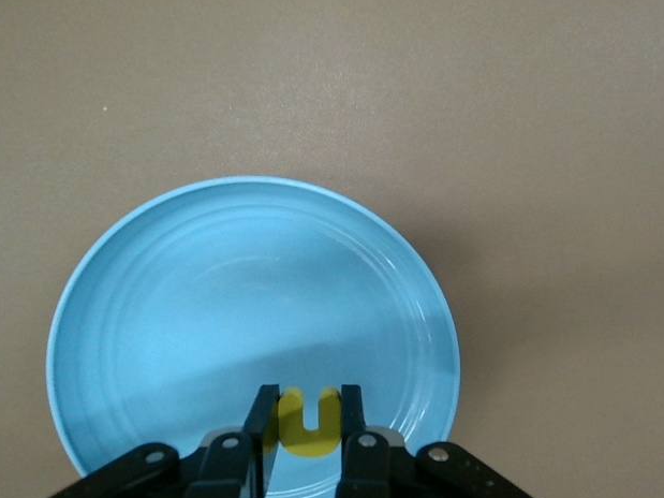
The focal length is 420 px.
Input: Looking at this photo, what's the depth of the spot at pixel (x=529, y=193)? Tell me briefly.
Output: Looks like 21.6cm.
Input: Range to the spot at pixel (x=490, y=326)? Answer in a sentence.
Output: It's 22.5cm away.
Input: How distant is the spot at pixel (x=63, y=196) from the spot at pixel (x=158, y=161)? Tell me briefly.
Output: Close to 5.1cm.
Input: What's the distance to the spot at pixel (x=296, y=283) from the camera position? Tell me briefly.
Output: About 21.2cm.
Input: From where this photo was taken, how far away is the spot at pixel (x=299, y=368)? Answer in a sentence.
Output: I'd estimate 21.7cm.
Input: what is distance of the spot at pixel (x=63, y=196) to the camera
Tell me briefly.
Output: 20.8cm or so.
